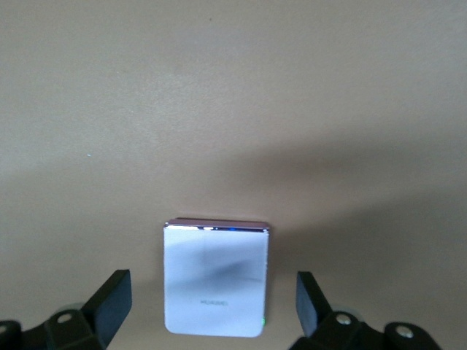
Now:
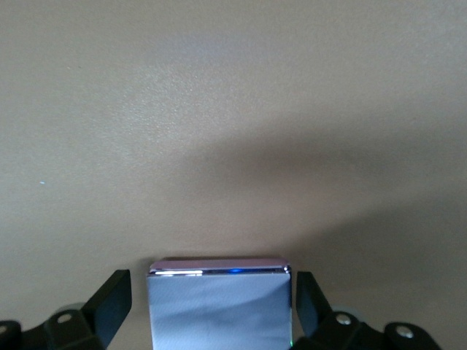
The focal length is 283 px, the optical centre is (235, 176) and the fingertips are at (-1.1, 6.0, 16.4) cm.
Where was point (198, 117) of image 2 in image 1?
[209, 115]
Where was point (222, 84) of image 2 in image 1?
[230, 92]
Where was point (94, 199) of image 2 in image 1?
[127, 170]
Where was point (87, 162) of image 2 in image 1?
[124, 142]
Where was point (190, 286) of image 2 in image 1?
[196, 238]
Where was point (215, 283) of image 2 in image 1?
[214, 237]
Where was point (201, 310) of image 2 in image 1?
[202, 259]
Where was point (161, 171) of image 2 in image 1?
[179, 153]
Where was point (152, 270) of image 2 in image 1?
[168, 223]
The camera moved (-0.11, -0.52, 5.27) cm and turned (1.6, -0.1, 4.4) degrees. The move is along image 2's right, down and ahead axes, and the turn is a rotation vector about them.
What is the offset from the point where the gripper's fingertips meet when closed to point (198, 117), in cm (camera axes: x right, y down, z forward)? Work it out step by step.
Same point in image 1: (209, 115)
Lens distortion: small
Corrected for the turn = (209, 115) rotated by (-1.6, 0.1, -4.4) degrees = (205, 125)
Shift in y = 125 - 117 = 8 px, too small to triangulate
Depth ~ 14.8 cm
Right of the camera = (x - centre x) * depth / focal length = (198 - 235) * 14.8 / 283 = -1.9 cm
Down from the camera = (y - centre y) * depth / focal length = (117 - 176) * 14.8 / 283 = -3.1 cm
Offset = (right, down, depth) - fingertips = (-1.9, -3.1, 14.8) - (-1.1, 6.0, 16.4) = (-0.8, -9.1, -1.6) cm
Between the fingers? no
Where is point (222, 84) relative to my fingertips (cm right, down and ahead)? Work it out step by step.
Same point in image 1: (230, 92)
Lens distortion: small
Corrected for the turn = (230, 92) rotated by (-1.6, 0.1, -4.4) degrees = (224, 101)
Shift in y = 101 - 84 = 17 px
Pixels from centre = 101 - 176 = -75 px
Depth = (focal length * move down - pixels from centre * move ahead) / shift = (283 * (-0.52) - (-75) * 5.27) / 17 = (-147.16 - (-395.25)) / 17 = 248.09 / 17 = 14.6 cm
Right of the camera = (x - centre x) * depth / focal length = (222 - 235) * 14.6 / 283 = -0.7 cm
Down from the camera = (y - centre y) * depth / focal length = (84 - 176) * 14.6 / 283 = -4.7 cm
Offset = (right, down, depth) - fingertips = (-0.7, -4.7, 14.6) - (-1.1, 6.0, 16.4) = (0.4, -10.7, -1.8) cm
Between the fingers? no
